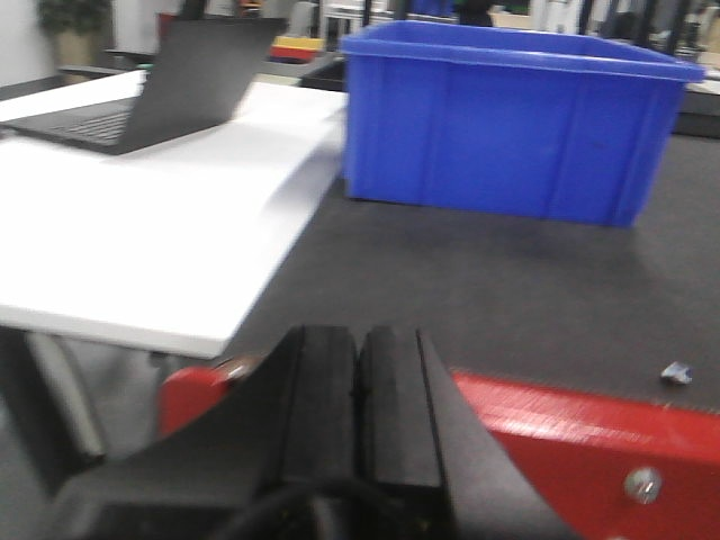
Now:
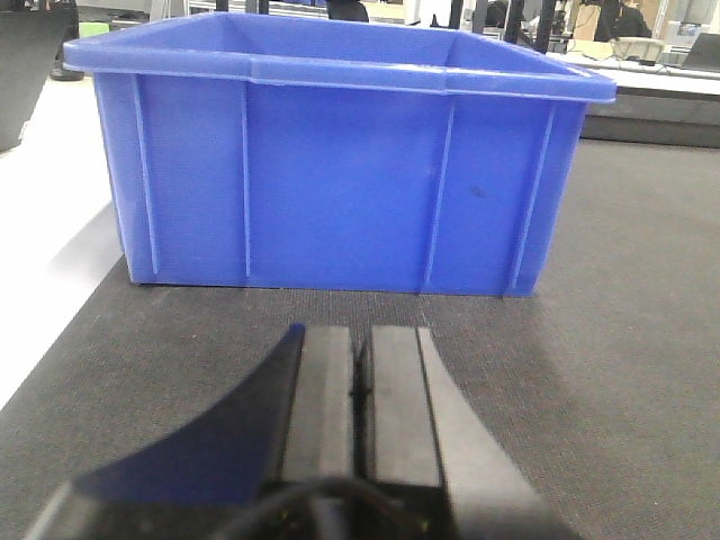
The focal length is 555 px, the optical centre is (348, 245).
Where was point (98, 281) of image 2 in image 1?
[326, 196]
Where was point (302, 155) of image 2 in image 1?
[475, 114]
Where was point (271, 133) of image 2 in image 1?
[457, 98]
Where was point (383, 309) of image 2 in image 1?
[520, 225]
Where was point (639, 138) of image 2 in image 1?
out of view
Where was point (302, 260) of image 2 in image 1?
[464, 188]
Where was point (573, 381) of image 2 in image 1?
[656, 272]
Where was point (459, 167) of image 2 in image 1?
[585, 126]
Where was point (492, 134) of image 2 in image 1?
[611, 104]
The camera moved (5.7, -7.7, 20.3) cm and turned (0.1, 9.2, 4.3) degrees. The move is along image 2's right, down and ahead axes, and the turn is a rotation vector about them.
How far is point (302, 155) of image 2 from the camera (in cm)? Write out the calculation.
In image 1: (475, 114)
Lens distortion: small
Without the rotation = (475, 114) rotated by (-0.1, -9.2, -4.3) degrees = (374, 112)
Disparity in x = 374 − 302 = 72 px
Pixels from centre = 374 − 348 = 26 px
Depth = (focal length × move right − pixels from centre × move ahead) ÷ disparity = (555 × 5.7 − 26 × 20.3) ÷ 72 = (3163.5 − 527.8) ÷ 72 = 2635.7 ÷ 72 = 36.6 cm
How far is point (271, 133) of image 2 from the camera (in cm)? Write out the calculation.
In image 1: (457, 98)
Lens distortion: small
Without the rotation = (457, 98) rotated by (-0.1, -9.2, -4.3) degrees = (356, 97)
Disparity in x = 356 − 271 = 85 px
Pixels from centre = 356 − 348 = 8 px
Depth = (focal length × move right − pixels from centre × move ahead) ÷ disparity = (555 × 5.7 − 8 × 20.3) ÷ 85 = (3163.5 − 162.4) ÷ 85 = 3001.1 ÷ 85 = 35.3 cm
